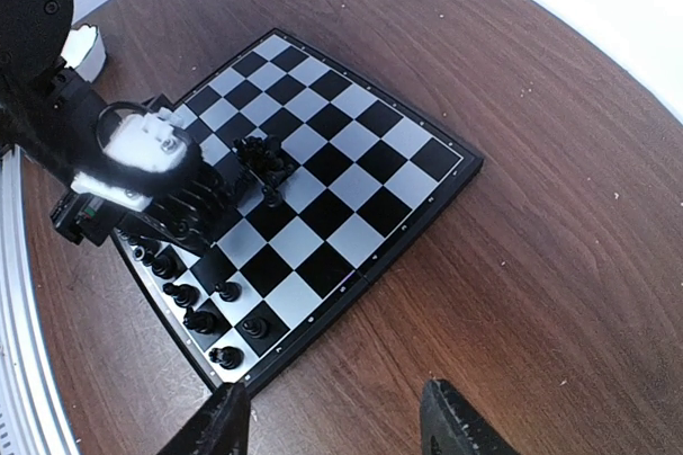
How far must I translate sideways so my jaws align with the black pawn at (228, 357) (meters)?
Approximately 0.074 meters left.
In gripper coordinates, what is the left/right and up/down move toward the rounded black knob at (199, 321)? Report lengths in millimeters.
Move 98 millimeters left and 103 millimeters down.
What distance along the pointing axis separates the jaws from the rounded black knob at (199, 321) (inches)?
Something like 5.6 inches.
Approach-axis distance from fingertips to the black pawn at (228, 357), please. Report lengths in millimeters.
It's 122 millimeters.
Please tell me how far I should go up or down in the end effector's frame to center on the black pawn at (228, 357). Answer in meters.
It's 0.119 meters down.
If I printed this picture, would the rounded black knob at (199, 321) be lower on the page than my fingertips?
No.
